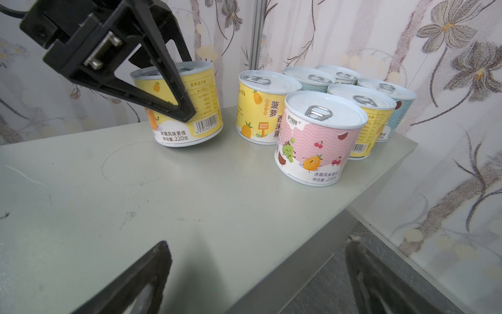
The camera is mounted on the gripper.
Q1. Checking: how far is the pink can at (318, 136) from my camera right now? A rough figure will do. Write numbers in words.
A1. fourteen centimetres

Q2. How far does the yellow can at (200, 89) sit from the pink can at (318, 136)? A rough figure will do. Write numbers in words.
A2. eleven centimetres

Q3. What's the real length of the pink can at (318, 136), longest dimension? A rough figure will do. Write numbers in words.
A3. ten centimetres

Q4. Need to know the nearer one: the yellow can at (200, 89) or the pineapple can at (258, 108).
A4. the yellow can

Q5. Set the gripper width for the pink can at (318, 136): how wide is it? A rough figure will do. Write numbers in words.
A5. six centimetres

